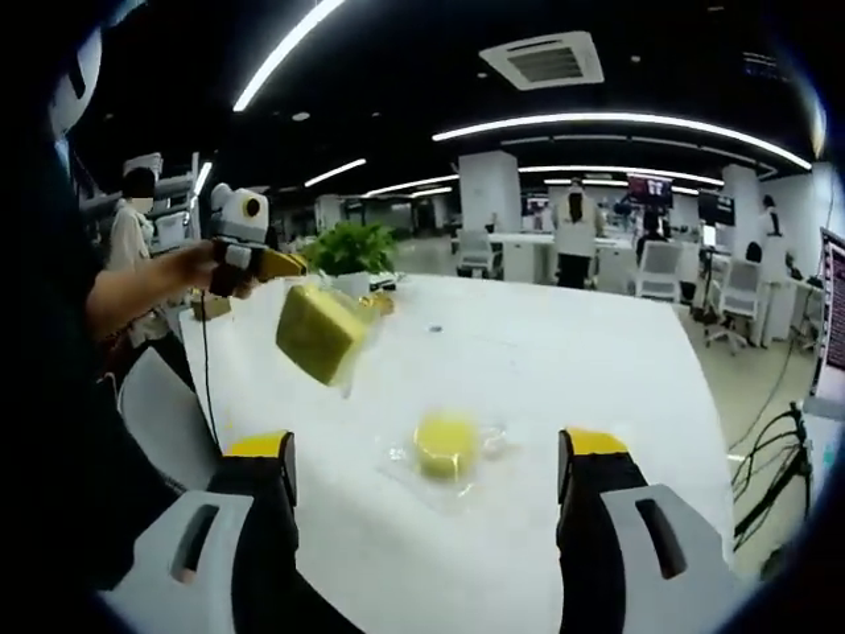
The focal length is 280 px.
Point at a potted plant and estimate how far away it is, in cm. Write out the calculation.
Pixel: (350, 251)
Edge pixels: (331, 276), (384, 226)
Span in the image = √((384 - 331)² + (276 - 226)²) = 73 px
True span ≈ 28.4 cm
Depth = focal length × true span / span in the image = 280 × 28.4 / 73 = 108.9 cm
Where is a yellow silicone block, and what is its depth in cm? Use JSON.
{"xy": [321, 336], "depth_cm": 24.1}
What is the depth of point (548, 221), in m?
5.32
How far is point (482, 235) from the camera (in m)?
3.58
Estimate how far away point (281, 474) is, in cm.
7.2
